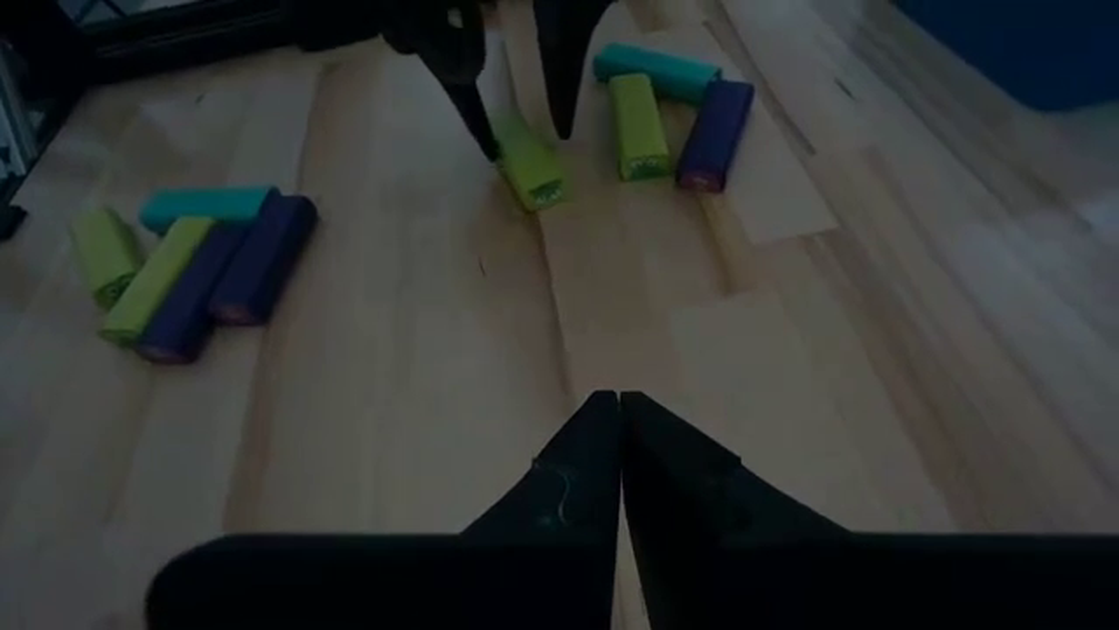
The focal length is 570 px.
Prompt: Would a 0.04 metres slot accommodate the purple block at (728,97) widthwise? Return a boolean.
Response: True

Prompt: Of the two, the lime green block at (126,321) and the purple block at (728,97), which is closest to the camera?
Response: The lime green block, it seems.

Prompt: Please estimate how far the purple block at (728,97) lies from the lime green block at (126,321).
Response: approx 316 millimetres

